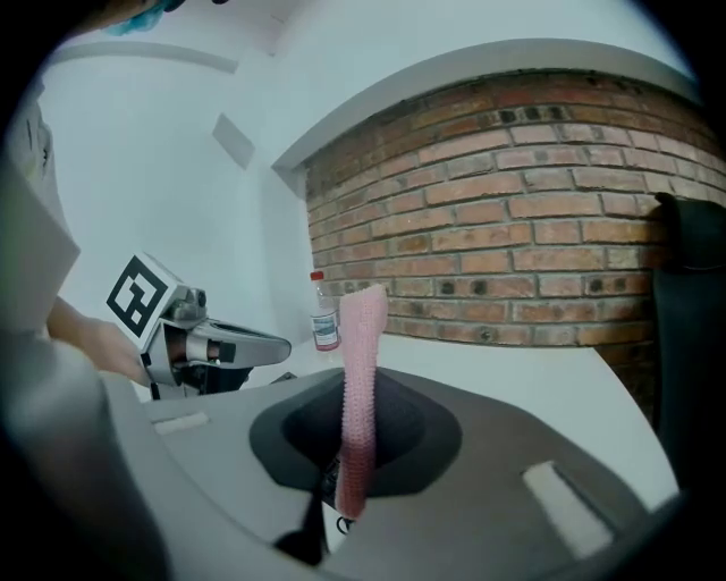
Tell me the distance from the viewpoint to point (389, 289). (Unit: centimetres) Number only.
Answer:
50.6
Depth check: which is nearer the camera, point (371, 397) or point (444, 148)?
Answer:
point (371, 397)
Is point (254, 323) more in the foreground than point (448, 211)? Answer yes or no.
Answer:
no
Please tell me the depth of point (323, 327) as seen from the camera. (Unit: centimetres) Number only.
Answer:
38.8
Where along the depth axis is point (488, 340), counting from the camera? (Unit: centimetres) Number only.
Answer:
36.3
In the actual world, point (254, 323) is how far from point (448, 211)? (Unit: centimetres) Number only.
Answer:
68.6
